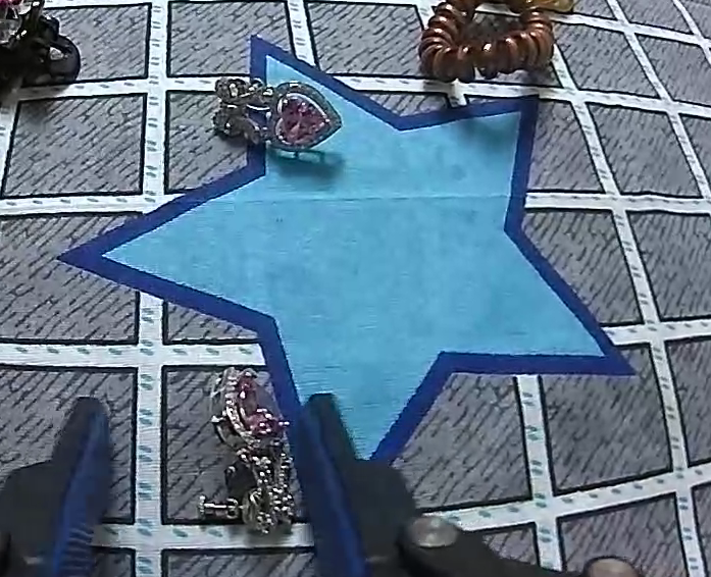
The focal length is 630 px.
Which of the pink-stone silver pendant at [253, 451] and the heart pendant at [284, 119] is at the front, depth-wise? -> pink-stone silver pendant
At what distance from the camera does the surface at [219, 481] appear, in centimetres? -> 12.3
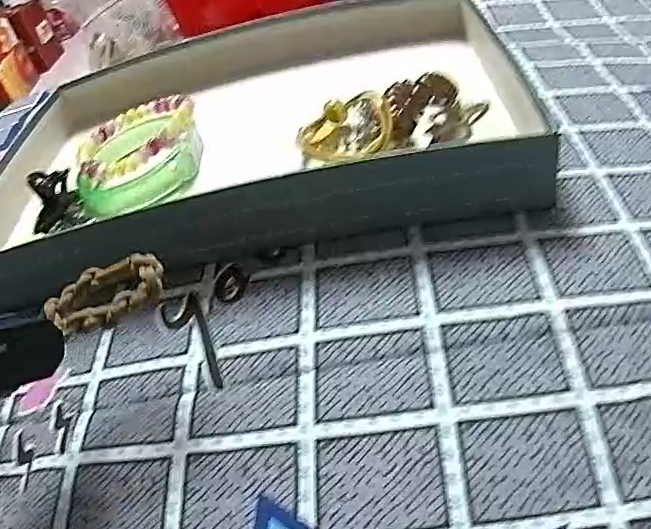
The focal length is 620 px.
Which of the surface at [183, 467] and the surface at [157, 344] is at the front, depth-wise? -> surface at [183, 467]
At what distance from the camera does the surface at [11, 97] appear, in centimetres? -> 235.0
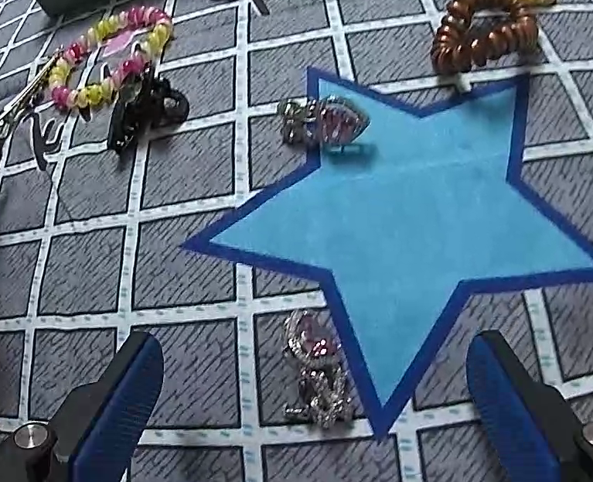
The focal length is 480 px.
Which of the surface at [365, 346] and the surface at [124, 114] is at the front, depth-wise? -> surface at [365, 346]
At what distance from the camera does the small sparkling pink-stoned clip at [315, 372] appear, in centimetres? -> 12.0
